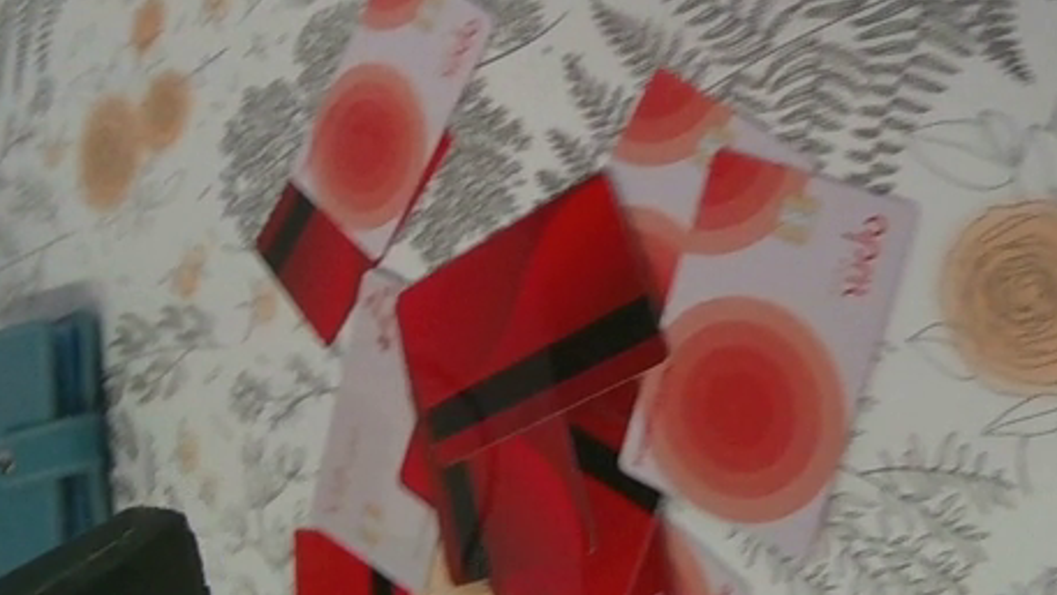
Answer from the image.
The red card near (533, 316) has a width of 5.4 cm.
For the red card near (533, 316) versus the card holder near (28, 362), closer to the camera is the red card.
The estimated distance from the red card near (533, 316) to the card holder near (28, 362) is 23.7 cm.
